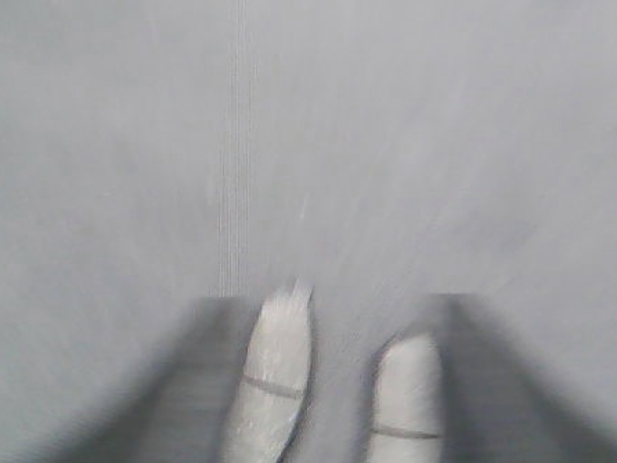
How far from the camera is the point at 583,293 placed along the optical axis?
0.41 meters

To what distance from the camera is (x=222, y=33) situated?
0.47m

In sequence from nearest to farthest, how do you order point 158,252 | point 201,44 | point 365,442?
point 365,442 → point 158,252 → point 201,44

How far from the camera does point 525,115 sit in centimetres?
44.7

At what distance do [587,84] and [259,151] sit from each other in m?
0.23

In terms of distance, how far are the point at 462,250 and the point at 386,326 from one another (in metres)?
0.07

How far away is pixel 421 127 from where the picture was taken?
1.456 feet

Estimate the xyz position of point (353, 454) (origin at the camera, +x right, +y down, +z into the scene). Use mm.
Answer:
(24, 119, 377)

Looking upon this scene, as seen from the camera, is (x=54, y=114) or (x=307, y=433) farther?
(x=54, y=114)

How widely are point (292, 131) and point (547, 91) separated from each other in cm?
17.6

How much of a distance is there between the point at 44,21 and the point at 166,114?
4.50 inches

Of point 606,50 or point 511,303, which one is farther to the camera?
point 606,50

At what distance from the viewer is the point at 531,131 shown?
1.452 ft

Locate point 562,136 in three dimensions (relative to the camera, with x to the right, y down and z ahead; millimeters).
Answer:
(168, -63, 442)

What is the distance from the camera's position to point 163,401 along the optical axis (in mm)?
90

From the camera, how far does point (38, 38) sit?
1.528 feet

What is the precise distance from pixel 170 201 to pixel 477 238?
0.19 meters

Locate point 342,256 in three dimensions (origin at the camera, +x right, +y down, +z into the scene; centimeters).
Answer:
(2.0, 1.5, 41.4)

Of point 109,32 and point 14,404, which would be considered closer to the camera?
point 14,404

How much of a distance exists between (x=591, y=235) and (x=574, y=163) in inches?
1.94

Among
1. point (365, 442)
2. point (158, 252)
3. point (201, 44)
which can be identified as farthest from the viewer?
point (201, 44)

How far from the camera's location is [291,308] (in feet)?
1.32

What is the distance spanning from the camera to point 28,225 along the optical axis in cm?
42.0
